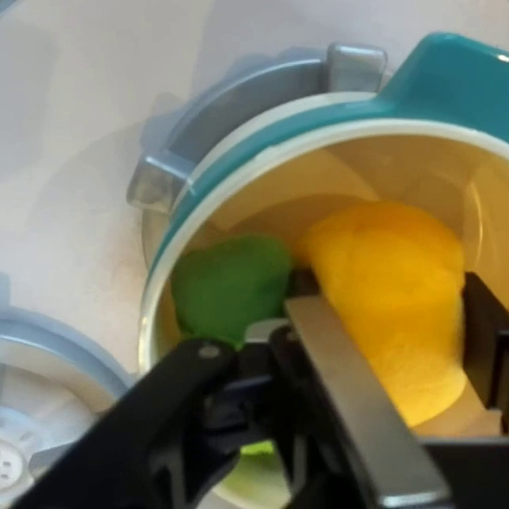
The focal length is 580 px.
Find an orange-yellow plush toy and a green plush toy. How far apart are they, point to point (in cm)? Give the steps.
Orange-yellow plush toy: pixel (382, 250), depth ≈ 15.6 cm
Green plush toy: pixel (231, 277), depth ≈ 15.9 cm
Difference in the image plane ≈ 4.1 cm
Depth difference = 15.9 − 15.6 = 0.3 cm
Distance = √(difference in the image plane² + depth difference²) = √(4.1² + 0.3²) = 4.1 cm
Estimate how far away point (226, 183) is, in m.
0.129
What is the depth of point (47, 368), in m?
0.225
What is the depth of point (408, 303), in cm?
15.1
